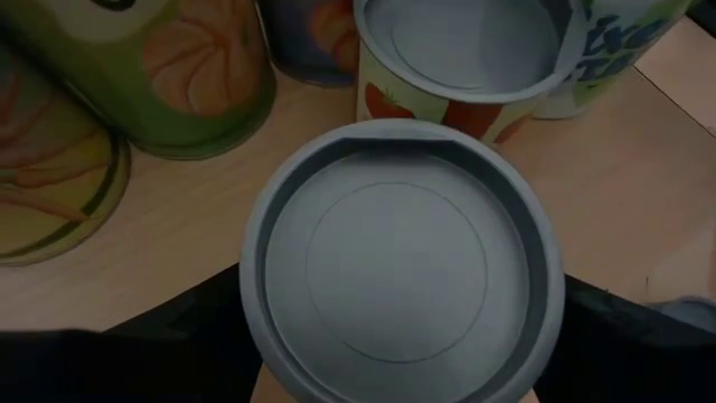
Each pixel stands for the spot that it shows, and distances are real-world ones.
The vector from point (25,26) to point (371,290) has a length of one hundred one millimetres.
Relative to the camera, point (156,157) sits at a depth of one hundred forty millimetres.
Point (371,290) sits seventy-five millimetres from the camera.
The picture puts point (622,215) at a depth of one hundred thirty-nine millimetres.
